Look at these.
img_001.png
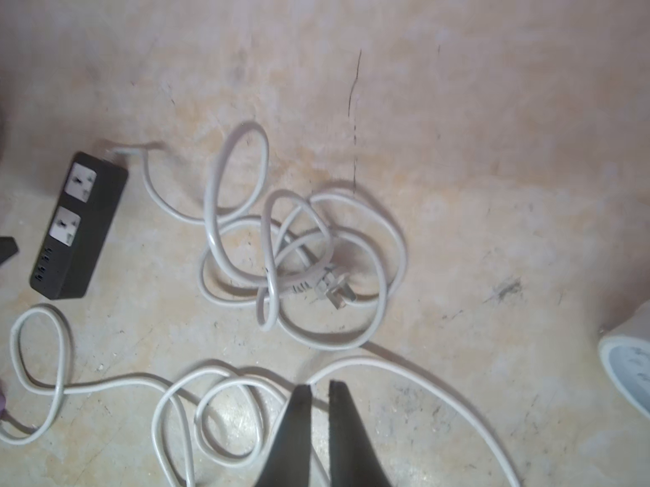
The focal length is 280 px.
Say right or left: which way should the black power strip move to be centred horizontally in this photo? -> Right
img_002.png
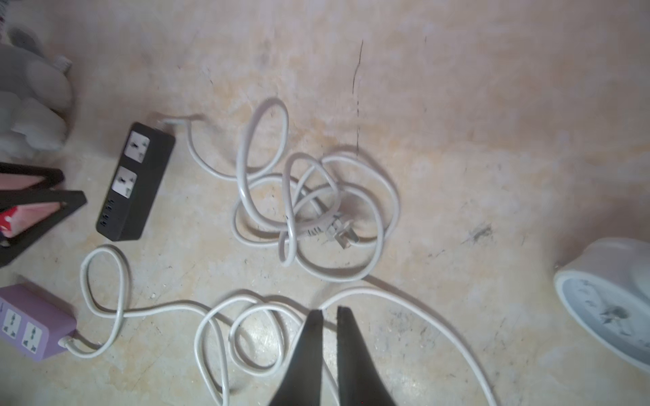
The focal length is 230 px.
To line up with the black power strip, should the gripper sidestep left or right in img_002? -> Left
